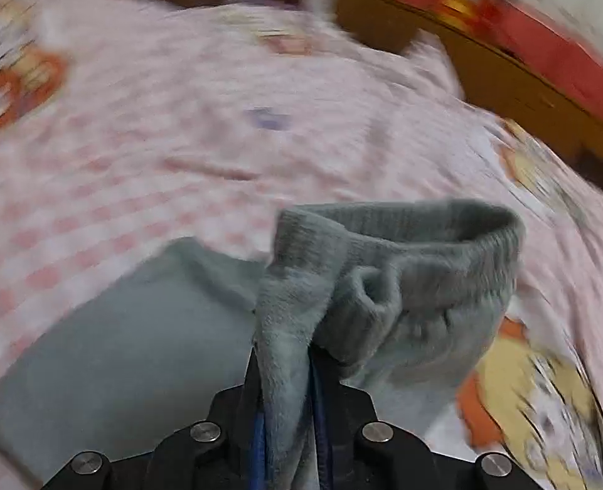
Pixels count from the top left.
Q1. depth from camera for the spot at <459, 483>
A1. about 6.2 centimetres

Q2. From the camera, how far is the spot at <74, 87>?
A2. about 38.0 centimetres

Q3. Straight-line distance, the spot at <74, 87> to the spot at <459, 483>?
A3. about 50.0 centimetres

Q4. depth from camera for the spot at <344, 163>
A4. about 45.6 centimetres

Q5. How far does the camera sit from the spot at <577, 349>?
A5. about 34.1 centimetres

Q6. What is the depth value of the spot at <28, 167>?
A6. about 28.3 centimetres

